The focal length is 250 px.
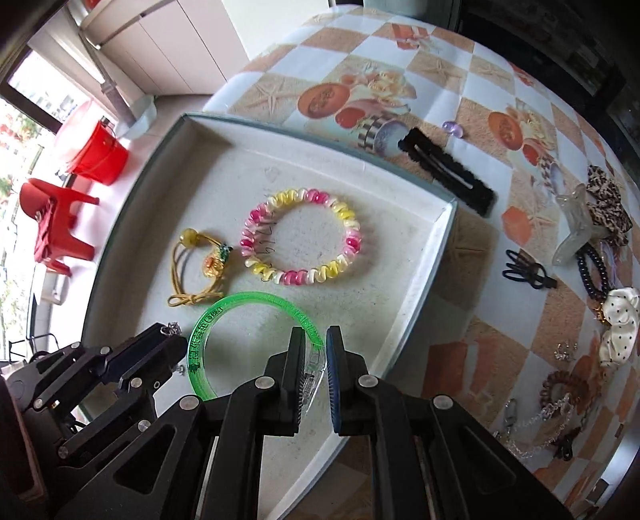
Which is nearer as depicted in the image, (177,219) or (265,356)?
(265,356)

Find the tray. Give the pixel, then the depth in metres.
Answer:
(442, 224), 0.121 metres

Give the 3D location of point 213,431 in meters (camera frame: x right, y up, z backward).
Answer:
(-0.034, -0.053, -0.066)

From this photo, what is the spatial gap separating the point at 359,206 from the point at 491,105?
0.196 metres

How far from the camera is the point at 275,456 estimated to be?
0.136 m

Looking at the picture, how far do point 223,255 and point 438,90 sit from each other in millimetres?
242

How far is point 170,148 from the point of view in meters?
0.155

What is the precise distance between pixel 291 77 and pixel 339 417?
265 millimetres

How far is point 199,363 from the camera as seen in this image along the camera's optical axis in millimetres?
123

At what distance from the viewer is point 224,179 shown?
168 millimetres

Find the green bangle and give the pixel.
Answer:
(256, 299)

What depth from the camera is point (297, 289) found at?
149 mm

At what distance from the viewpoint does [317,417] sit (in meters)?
0.137

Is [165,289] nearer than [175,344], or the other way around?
[175,344]

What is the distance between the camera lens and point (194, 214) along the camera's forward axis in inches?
6.57

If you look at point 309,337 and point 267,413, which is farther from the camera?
point 309,337

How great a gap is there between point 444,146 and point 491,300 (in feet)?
0.397

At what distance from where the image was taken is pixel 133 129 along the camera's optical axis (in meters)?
0.914

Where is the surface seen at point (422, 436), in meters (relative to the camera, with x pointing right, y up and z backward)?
(0.036, -0.055, -0.063)
